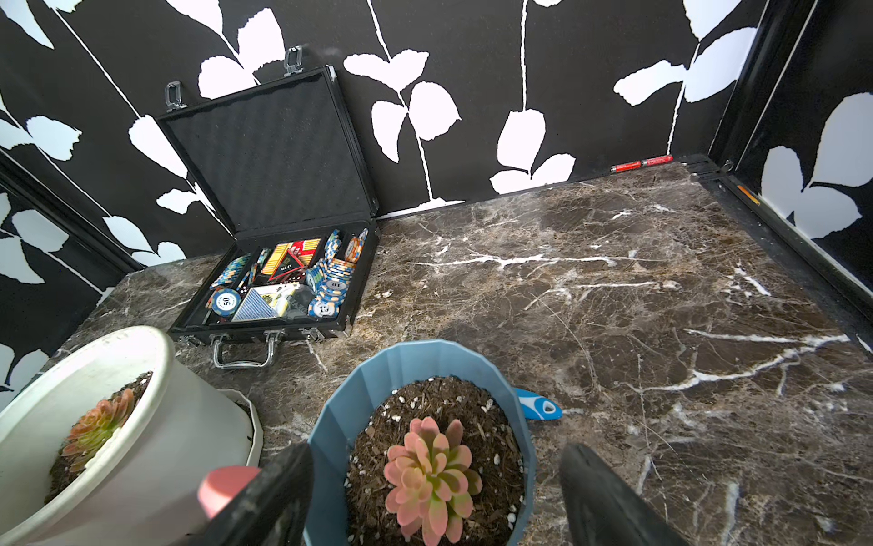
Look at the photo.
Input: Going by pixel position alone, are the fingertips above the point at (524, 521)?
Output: yes
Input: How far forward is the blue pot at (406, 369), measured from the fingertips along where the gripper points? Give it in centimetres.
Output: 12
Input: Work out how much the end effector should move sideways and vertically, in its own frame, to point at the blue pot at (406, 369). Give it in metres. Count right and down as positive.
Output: [-0.02, 0.08]
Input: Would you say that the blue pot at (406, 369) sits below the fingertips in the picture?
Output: no
